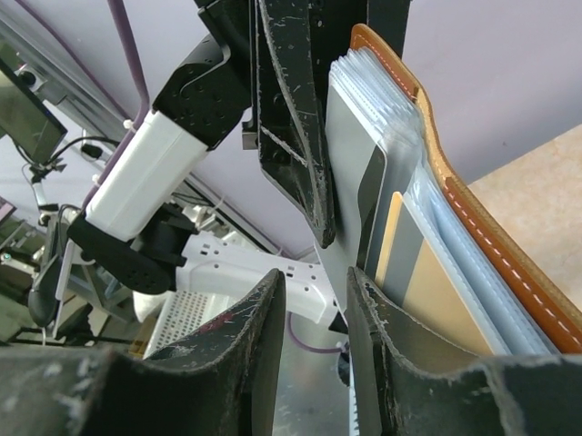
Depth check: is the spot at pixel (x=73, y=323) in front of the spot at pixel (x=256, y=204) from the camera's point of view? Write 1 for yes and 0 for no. 0
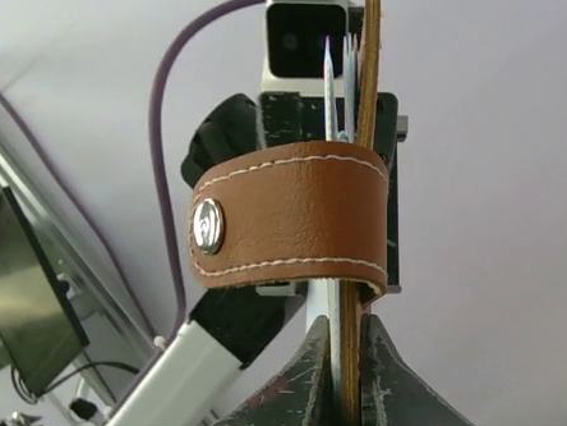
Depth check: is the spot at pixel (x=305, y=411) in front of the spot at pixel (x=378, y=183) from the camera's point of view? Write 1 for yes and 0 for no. 1
